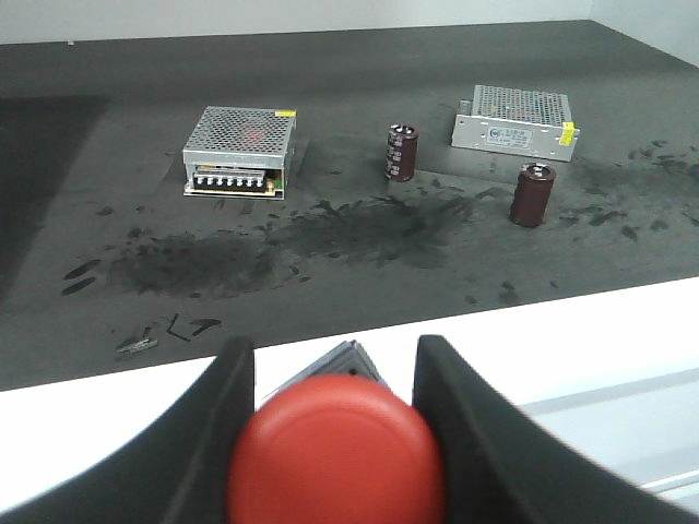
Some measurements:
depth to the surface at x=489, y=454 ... 7 centimetres
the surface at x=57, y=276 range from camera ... 42 centimetres
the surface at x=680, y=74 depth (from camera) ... 84 centimetres
